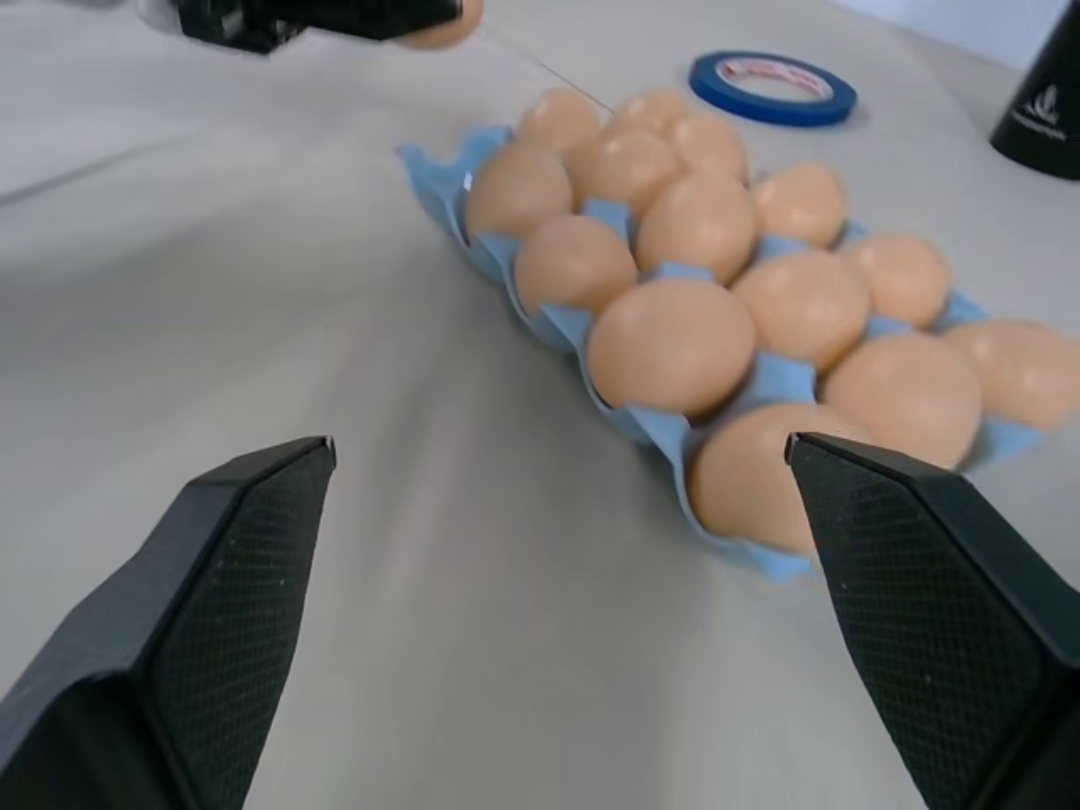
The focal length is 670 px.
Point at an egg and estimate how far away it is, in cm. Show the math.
Pixel: (669, 346)
Opposite edges: (589, 336), (752, 354)
Span in the image = sqrt((752 - 589)^2 + (354 - 336)^2) = 164 px
Real span: about 4.6 cm
Depth = focal length * real span / span in the image = 670 * 4.6 / 164 = 18.8 cm
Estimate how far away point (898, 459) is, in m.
0.083
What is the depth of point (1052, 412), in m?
0.208
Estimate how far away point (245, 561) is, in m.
0.071
